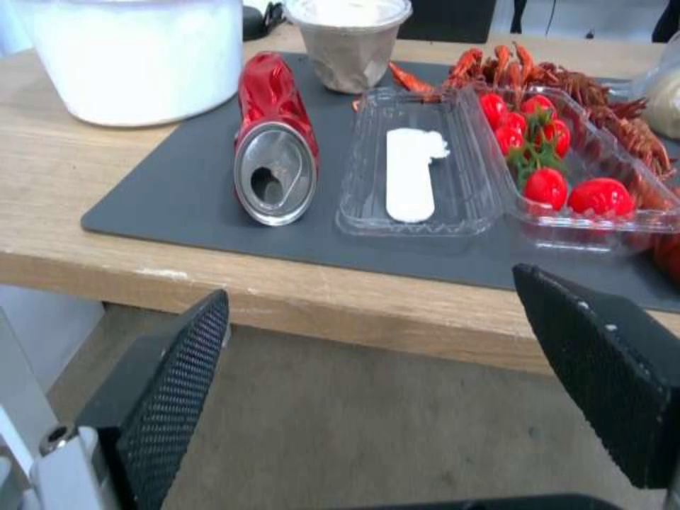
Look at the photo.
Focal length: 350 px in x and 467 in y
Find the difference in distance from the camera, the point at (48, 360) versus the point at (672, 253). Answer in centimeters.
81.7

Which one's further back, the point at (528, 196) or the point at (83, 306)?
point at (83, 306)

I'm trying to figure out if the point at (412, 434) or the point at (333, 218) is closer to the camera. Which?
point at (333, 218)

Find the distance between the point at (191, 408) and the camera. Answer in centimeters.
9.5

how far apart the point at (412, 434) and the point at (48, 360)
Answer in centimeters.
108.0

